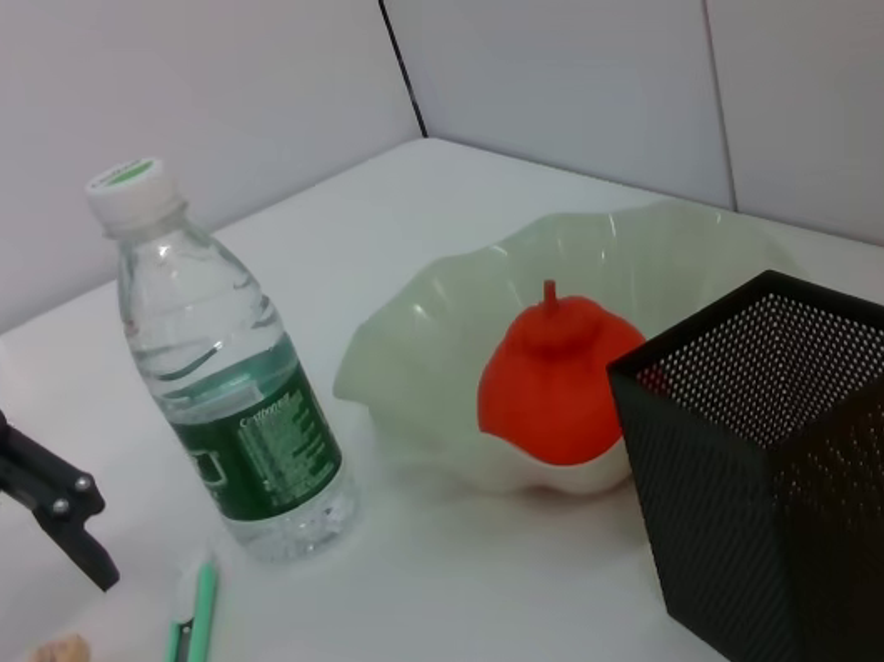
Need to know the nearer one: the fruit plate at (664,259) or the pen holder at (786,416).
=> The pen holder.
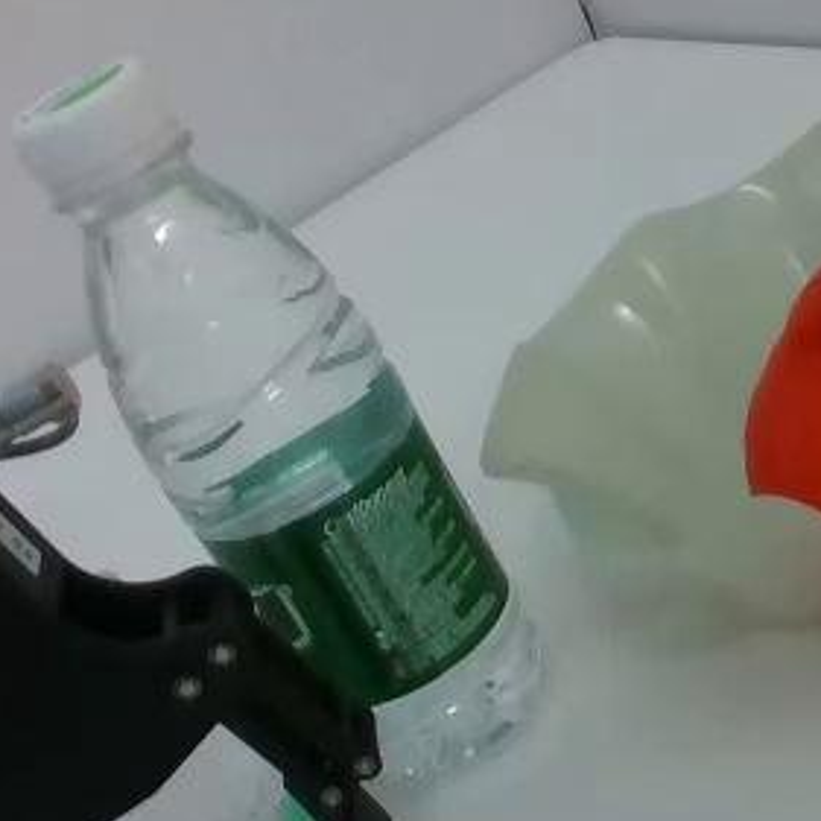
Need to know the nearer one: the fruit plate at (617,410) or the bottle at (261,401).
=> The bottle.
